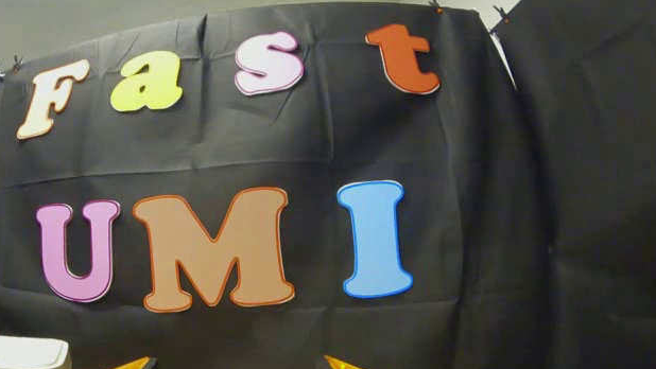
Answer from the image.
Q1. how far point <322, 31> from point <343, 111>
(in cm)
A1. Just about 31.0cm.

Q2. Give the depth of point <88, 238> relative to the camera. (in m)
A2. I'd estimate 0.629m.

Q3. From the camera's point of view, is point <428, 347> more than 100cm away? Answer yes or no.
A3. no

